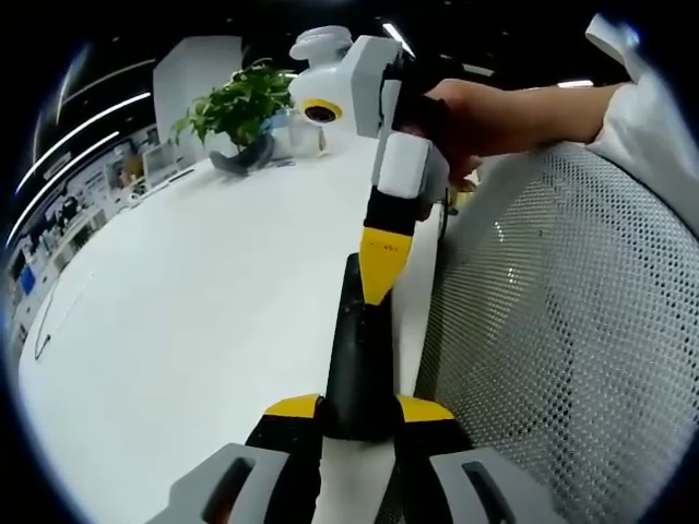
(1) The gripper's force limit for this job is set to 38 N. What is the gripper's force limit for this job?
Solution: 38 N
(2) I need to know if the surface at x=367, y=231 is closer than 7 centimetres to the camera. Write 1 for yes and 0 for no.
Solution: 0
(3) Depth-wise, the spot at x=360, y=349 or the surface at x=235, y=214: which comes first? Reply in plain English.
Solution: The spot at x=360, y=349 is closer.
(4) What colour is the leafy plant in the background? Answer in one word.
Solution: Green
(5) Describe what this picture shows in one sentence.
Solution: A wrist-camera view shows yellow-tipped gripper fingers around a dark elongated object at the edge of a white table, with another hand-held gripper touching it, a perforated grey surface to the right and a potted plant behind.
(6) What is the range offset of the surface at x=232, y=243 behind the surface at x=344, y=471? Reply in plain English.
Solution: 15.7 centimetres.
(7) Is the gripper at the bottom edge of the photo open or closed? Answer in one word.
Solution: Open
